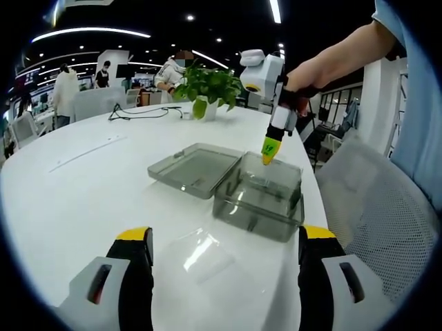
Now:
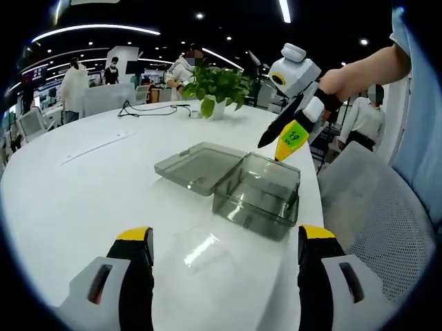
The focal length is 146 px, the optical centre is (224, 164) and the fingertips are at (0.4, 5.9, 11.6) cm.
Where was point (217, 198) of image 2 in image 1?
[217, 200]
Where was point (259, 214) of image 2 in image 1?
[262, 214]
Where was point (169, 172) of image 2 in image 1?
[163, 175]
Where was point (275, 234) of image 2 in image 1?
[281, 235]
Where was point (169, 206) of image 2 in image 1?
[165, 211]
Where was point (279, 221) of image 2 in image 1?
[283, 221]
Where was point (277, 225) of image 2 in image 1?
[282, 225]
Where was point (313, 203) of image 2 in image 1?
[315, 202]
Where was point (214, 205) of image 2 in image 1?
[214, 208]
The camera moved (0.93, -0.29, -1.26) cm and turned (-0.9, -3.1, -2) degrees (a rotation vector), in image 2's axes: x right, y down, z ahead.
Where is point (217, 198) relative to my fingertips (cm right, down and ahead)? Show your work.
Match in image 1: (217, 200)
Lens distortion: small
Without the rotation = (217, 200) rotated by (0.9, 3.1, 2) degrees = (224, 197)
Disparity in x = 224 - 217 = 7 px, too small to triangulate
Depth by eye ~ 19.0 cm
Right of the camera = (x - centre x) * depth / focal length = (217 - 224) * 19.0 / 146 = -0.9 cm
Down from the camera = (y - centre y) * depth / focal length = (198 - 164) * 19.0 / 146 = 4.4 cm
From the fingertips = (right, down, depth) - fingertips = (-0.9, 4.4, 19.0) - (0.4, 5.9, 11.6) = (-1.3, -1.5, 7.4) cm
Between the fingers? no
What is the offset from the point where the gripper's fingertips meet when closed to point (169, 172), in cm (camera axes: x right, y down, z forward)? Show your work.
Match in image 1: (163, 175)
Lens distortion: small
Without the rotation = (163, 175) rotated by (0.9, 3.1, 2) degrees = (172, 171)
Disparity in x = 172 - 169 = 3 px, too small to triangulate
Depth by eye ~ 23.2 cm
Right of the camera ~ -9.2 cm
Down from the camera ~ 1.2 cm
From the fingertips = (right, down, depth) - fingertips = (-9.2, 1.2, 23.2) - (0.4, 5.9, 11.6) = (-9.6, -4.7, 11.6) cm
Between the fingers? no
